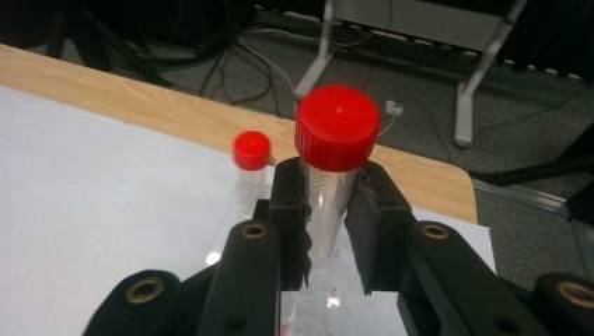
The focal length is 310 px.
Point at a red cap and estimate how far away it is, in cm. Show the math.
Pixel: (252, 143)
Edge pixels: (251, 132), (251, 170)
Span in the image = 170 - 132 = 38 px
Actual span ≈ 2.1 cm
Distance = focal length × actual span / span in the image = 310 × 2.1 / 38 = 17.1 cm
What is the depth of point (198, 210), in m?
0.281
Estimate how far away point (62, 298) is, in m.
0.223
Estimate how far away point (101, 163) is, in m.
0.310
